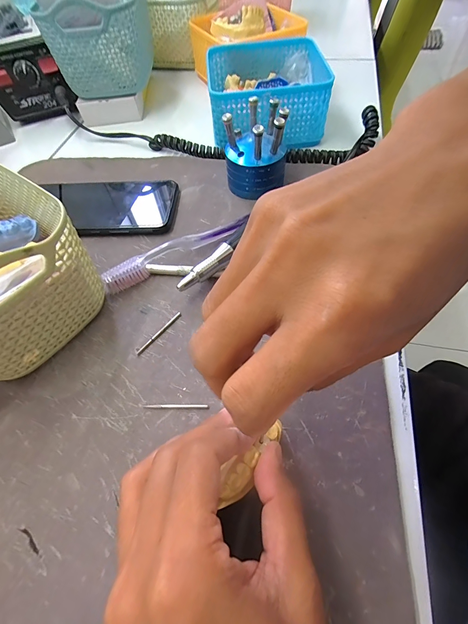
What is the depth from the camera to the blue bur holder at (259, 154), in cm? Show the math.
Opposite edges: (254, 96), (248, 200)
True span across the line of sight ~ 10.0 cm
Span in the image = sqrt((254 - 248)**2 + (200 - 96)**2) = 104 px
Focal length ~ 300 px
Distance = focal length * true span / span in the image = 300 * 10.0 / 104 = 28.8 cm
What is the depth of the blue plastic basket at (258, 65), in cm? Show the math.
Opposite edges: (208, 90), (332, 90)
True span across the line of sight ~ 14.8 cm
Span in the image = 332 - 208 = 124 px
Distance = focal length * true span / span in the image = 300 * 14.8 / 124 = 35.8 cm
